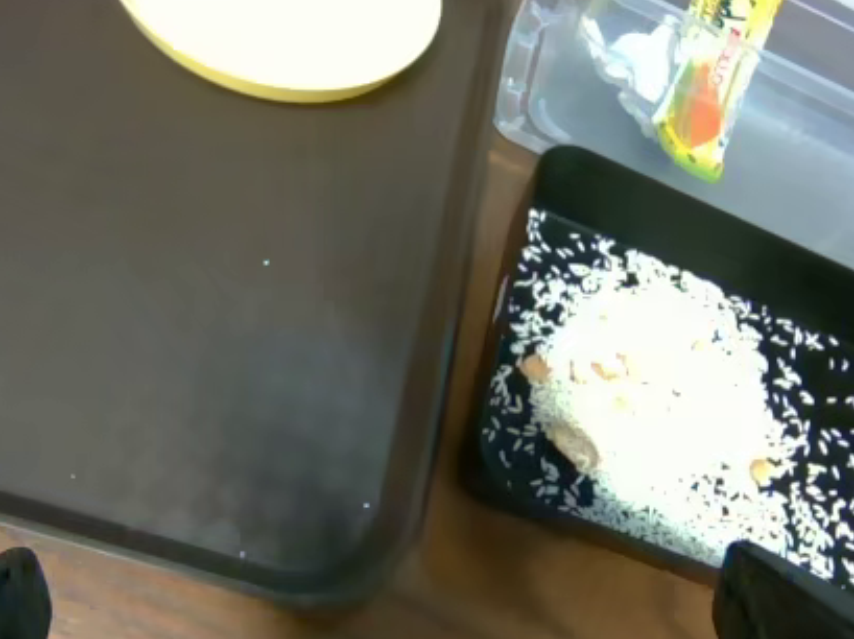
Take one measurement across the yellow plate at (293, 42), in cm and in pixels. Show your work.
Real size ≈ 14.4 cm
Edges: (155, 42), (429, 42)
Apparent size = 429 - 155 = 274 px
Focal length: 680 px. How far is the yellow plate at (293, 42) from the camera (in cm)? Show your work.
Distance = focal length × real size / apparent size = 680 × 14.4 / 274 = 35.7 cm
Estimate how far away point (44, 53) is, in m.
0.322
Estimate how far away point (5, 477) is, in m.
0.245
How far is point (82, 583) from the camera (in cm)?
23.9
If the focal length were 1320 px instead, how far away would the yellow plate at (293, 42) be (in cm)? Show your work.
Distance = focal length × real size / apparent size = 1320 × 14.4 / 274 = 69.4 cm
